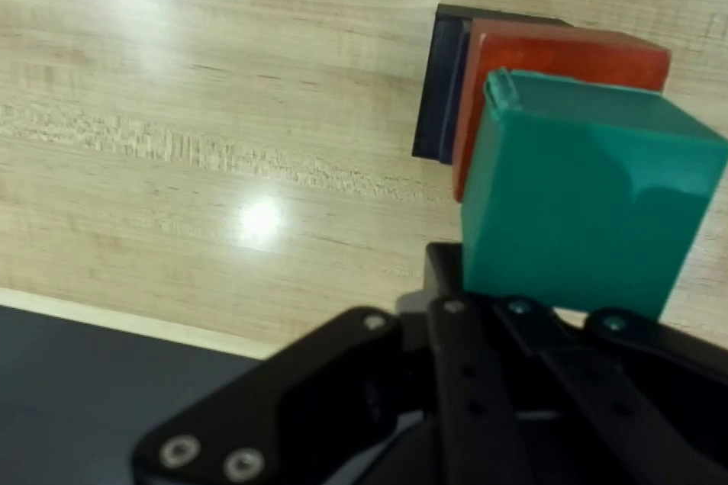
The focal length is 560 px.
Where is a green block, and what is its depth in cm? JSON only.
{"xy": [596, 171], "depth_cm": 11.7}
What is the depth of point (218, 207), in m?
0.382
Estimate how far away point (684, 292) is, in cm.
34.9
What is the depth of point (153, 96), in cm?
35.6
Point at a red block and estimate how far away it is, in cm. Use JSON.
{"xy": [586, 55], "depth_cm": 14.6}
